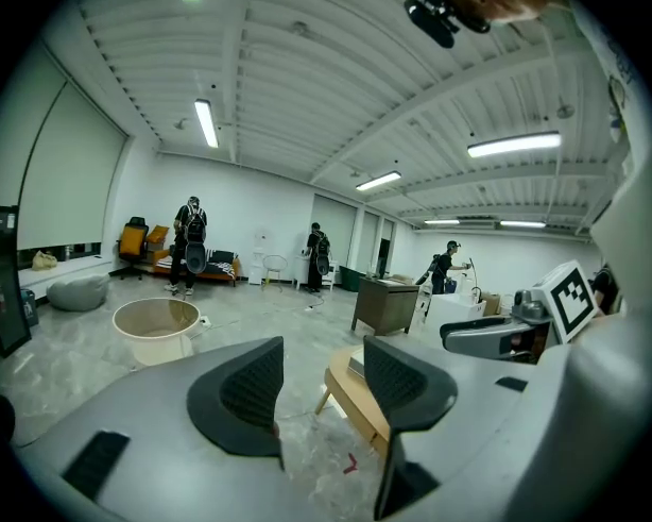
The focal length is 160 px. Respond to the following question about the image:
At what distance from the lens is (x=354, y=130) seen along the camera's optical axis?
2010 mm

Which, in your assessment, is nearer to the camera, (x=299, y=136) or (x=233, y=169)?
(x=299, y=136)

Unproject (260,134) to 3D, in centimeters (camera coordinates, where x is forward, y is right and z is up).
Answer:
(230.8, -116.9, 227.2)

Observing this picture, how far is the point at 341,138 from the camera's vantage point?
7.460 feet

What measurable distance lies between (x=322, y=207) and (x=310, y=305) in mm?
2827

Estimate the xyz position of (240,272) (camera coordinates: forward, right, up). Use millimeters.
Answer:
(3543, -2037, -280)

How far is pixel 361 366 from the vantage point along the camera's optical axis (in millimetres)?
689

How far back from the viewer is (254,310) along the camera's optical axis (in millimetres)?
2161

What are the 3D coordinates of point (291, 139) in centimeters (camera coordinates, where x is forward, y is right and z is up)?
(245.3, -62.2, 219.4)

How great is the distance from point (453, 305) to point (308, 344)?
2352 millimetres

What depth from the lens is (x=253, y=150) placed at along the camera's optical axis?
9.385 ft

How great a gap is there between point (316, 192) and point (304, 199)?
0.441m

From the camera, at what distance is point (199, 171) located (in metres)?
2.787

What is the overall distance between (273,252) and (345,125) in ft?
10.058

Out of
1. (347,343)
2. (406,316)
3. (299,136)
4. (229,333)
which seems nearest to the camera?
(229,333)

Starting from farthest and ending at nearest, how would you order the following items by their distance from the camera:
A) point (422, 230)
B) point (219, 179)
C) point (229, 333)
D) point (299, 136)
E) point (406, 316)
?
1. point (422, 230)
2. point (219, 179)
3. point (299, 136)
4. point (406, 316)
5. point (229, 333)

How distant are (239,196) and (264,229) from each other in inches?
39.15

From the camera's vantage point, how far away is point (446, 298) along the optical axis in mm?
2447

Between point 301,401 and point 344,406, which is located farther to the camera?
point 301,401

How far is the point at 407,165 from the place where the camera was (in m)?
2.607

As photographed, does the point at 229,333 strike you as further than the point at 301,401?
Yes

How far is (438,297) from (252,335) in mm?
2922

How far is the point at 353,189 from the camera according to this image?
14.501ft
